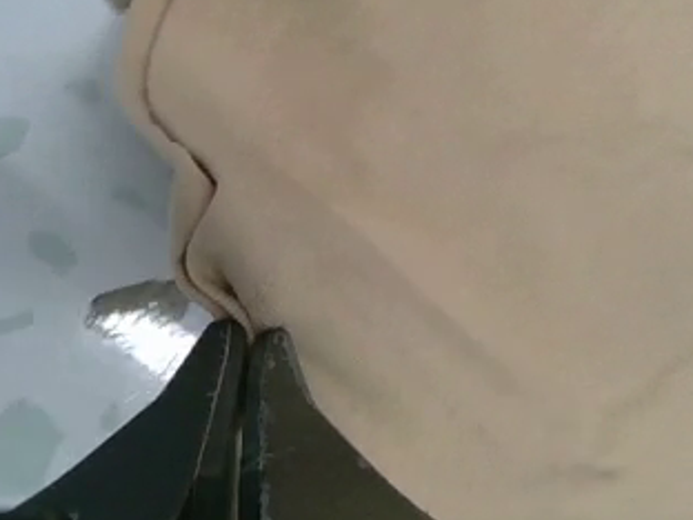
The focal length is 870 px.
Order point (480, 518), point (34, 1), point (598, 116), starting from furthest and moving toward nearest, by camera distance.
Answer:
point (480, 518), point (598, 116), point (34, 1)

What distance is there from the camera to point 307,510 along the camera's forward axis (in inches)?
3.02

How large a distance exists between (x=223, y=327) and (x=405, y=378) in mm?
82

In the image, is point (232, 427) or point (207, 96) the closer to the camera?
point (232, 427)

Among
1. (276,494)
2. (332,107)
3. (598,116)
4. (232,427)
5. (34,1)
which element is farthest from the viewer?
(598,116)

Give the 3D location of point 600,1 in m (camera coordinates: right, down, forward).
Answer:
(0.060, -0.061, 0.203)

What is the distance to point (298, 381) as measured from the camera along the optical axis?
0.384 feet

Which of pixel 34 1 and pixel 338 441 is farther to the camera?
pixel 34 1

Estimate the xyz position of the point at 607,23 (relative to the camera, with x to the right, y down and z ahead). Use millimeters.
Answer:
(62, -56, 205)

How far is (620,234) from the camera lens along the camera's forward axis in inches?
8.82

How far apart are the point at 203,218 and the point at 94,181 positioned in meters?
0.025

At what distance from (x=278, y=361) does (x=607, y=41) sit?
128 mm

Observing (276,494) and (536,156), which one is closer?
(276,494)

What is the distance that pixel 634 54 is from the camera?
210 millimetres

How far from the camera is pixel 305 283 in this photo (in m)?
0.196

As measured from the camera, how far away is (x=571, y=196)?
21.6 centimetres

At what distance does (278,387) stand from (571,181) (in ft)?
0.414

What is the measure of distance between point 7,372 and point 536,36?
0.141 metres

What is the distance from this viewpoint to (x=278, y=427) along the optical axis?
9.9 cm

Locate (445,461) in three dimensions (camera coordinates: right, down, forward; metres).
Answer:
(0.025, 0.051, 0.226)

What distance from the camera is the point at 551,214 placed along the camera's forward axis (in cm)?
21.6

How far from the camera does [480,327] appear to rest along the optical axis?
8.61 inches

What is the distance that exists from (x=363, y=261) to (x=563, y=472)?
88 mm
